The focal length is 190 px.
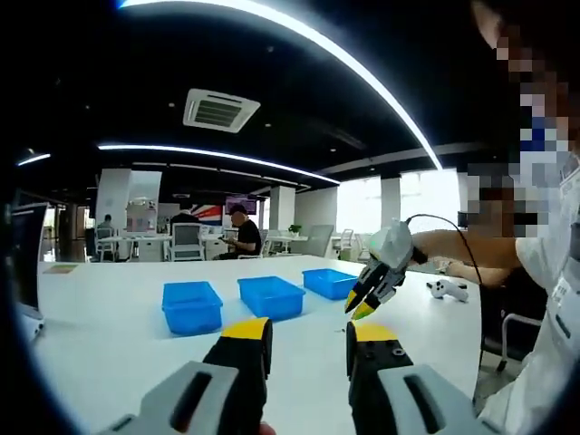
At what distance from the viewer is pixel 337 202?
507.4 cm

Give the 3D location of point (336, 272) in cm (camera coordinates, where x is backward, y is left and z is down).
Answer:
(-67.5, -11.9, 14.4)

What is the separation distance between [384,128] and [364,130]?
34.9cm

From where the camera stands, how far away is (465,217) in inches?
100.49

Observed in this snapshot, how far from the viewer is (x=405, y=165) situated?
379.7 cm

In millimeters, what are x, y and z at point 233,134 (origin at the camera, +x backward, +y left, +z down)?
(-2864, 1226, -1701)

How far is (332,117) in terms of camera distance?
98.22 inches

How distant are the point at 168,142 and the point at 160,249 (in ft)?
6.542

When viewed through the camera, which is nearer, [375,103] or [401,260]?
[401,260]

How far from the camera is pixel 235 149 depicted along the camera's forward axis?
11.256 feet

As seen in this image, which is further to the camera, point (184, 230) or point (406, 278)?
point (184, 230)

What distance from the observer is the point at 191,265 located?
2.822ft

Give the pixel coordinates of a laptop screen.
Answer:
[23,263]

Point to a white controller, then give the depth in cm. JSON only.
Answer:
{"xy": [447, 288], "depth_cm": 45.0}

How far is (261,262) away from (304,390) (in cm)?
94.8

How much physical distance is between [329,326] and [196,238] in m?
2.490

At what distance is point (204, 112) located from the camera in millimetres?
1887

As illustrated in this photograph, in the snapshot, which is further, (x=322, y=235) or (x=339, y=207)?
(x=339, y=207)

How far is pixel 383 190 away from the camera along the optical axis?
4.296 m
